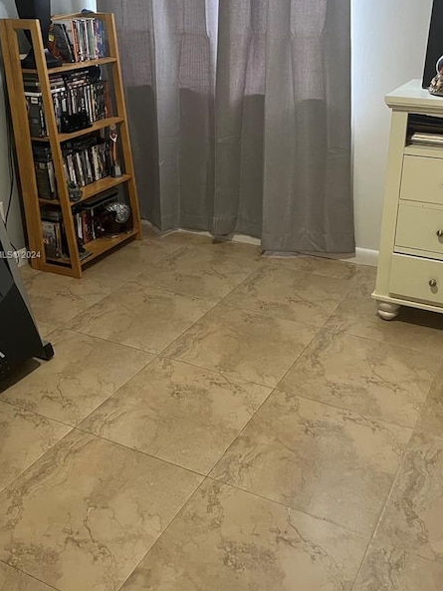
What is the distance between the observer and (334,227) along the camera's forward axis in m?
3.05

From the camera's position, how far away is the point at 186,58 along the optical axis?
3.04 metres

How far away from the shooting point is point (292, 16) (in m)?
2.69

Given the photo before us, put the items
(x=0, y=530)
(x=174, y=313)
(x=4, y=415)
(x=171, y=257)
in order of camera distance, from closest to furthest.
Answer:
(x=0, y=530) → (x=4, y=415) → (x=174, y=313) → (x=171, y=257)

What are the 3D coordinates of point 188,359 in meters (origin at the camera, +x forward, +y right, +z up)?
(2.38, -0.12, -0.23)

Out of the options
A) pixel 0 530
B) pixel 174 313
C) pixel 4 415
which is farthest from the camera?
pixel 174 313

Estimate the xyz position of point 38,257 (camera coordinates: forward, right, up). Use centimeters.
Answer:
(306, -86, 18)

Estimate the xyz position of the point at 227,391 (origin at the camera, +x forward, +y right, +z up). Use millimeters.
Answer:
(2207, 20, -320)

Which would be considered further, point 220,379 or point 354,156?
point 354,156

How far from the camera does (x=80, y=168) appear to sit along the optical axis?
2.99m

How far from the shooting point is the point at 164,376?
90.0 inches

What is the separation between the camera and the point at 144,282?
2.95 metres

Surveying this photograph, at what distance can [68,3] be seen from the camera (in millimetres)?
3079

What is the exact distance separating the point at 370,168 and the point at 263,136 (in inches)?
20.4

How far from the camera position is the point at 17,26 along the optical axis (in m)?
2.63

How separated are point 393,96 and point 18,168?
1706 mm

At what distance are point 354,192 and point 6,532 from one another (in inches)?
81.1

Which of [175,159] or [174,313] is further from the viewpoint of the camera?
[175,159]

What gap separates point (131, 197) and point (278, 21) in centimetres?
113

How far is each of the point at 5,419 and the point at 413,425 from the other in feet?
4.19

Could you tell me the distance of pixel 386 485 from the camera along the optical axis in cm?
181

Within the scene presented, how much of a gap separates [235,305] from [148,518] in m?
1.19
